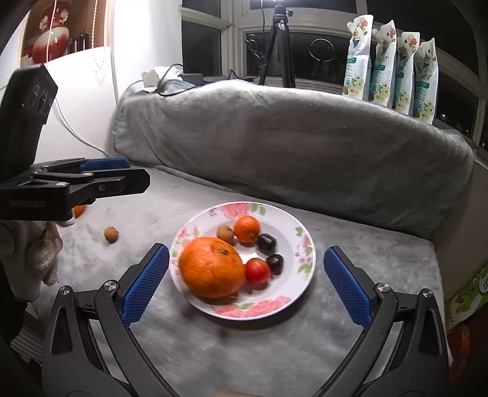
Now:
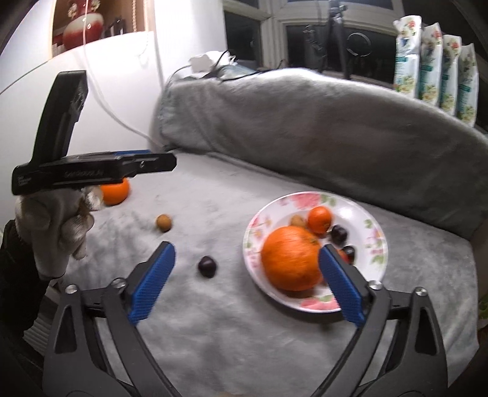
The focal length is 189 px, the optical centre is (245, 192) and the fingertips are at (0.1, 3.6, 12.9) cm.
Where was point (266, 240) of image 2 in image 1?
[184, 249]
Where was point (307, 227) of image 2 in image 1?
[234, 237]
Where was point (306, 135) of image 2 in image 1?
[237, 146]
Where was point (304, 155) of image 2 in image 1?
[237, 165]
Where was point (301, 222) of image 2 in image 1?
[228, 232]
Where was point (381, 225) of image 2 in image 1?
[318, 231]
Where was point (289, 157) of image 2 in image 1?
[224, 168]
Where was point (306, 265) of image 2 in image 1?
[213, 274]
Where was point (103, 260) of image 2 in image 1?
[62, 269]
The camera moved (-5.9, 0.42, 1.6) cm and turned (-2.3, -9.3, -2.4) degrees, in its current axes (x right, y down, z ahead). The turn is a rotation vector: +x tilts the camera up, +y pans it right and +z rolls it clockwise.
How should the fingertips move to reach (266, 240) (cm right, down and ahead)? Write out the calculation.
Same point in image 1: (184, 249)
Lens distortion: too large to triangulate
Depth by eye: about 18.3 cm
Right of the camera = (x - centre x) * depth / focal length = (266 - 245) * 18.3 / 189 = 2.0 cm
Down from the camera = (y - centre y) * depth / focal length = (240 - 192) * 18.3 / 189 = 4.6 cm
From the fingertips = (right, down, depth) - fingertips = (2.0, 4.6, 18.3) - (0.1, 3.6, 12.9) = (1.9, 1.0, 5.4) cm
Would the fingertips close on that exact spot? no
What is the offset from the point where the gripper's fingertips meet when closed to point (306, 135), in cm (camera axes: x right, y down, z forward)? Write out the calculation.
Same point in image 1: (237, 146)
Lens distortion: too large to triangulate
Depth by eye: about 28.7 cm
Right of the camera: about 10.0 cm
Down from the camera: about -9.4 cm
From the fingertips = (right, down, depth) - fingertips = (10.0, -9.4, 28.7) - (0.1, 3.6, 12.9) = (9.9, -13.0, 15.8) cm
Would the fingertips close on that exact spot? no
